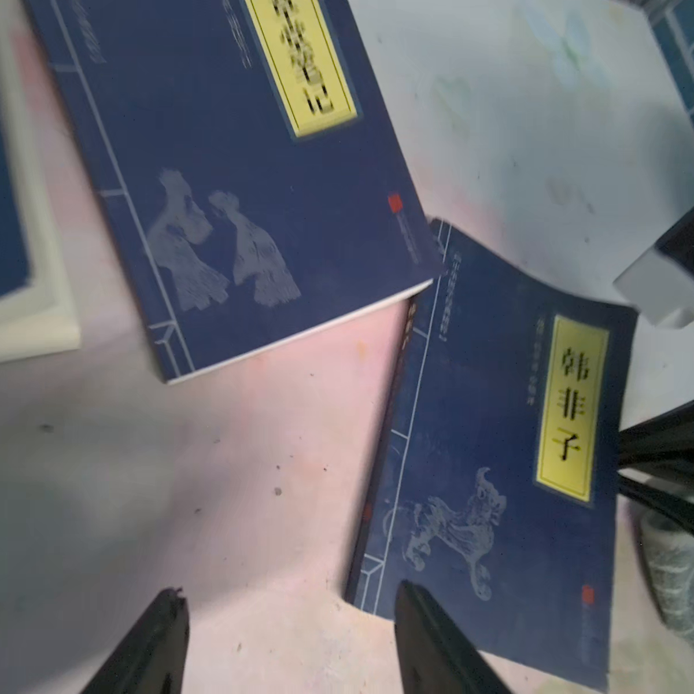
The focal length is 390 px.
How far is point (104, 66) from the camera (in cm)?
15.0
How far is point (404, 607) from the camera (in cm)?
8.6
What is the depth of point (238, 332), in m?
0.150
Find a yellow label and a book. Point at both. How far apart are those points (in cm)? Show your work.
Yellow label: at (294, 32), depth ~ 17.0 cm
Book: at (490, 493), depth ~ 18.1 cm
Offset in the image plane ~ 21.3 cm
Depth offset = 18.1 - 17.0 = 1.1 cm
Straight-line distance = sqrt(offset in the image plane**2 + depth offset**2) = sqrt(21.3**2 + 1.1**2) = 21.3 cm
